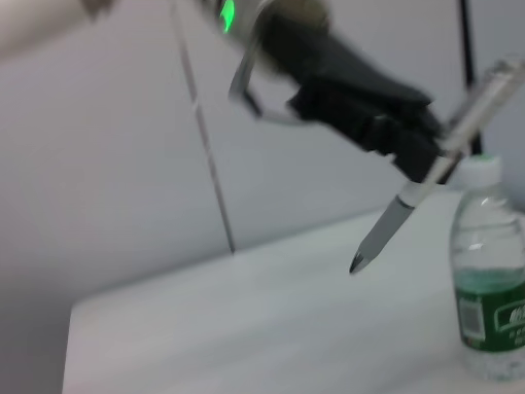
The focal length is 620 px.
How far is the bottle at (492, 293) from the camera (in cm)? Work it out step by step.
Real size ~ 18.2 cm
Edge pixels: (477, 156), (502, 381)
Size in pixels = sqrt((502 - 477)**2 + (381 - 156)**2) = 226 px
Distance from the camera = focal length * real size / size in pixels = 620 * 18.2 / 226 = 49.9 cm
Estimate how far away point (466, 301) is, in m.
0.485
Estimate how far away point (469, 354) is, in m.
0.509
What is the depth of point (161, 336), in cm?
69.3
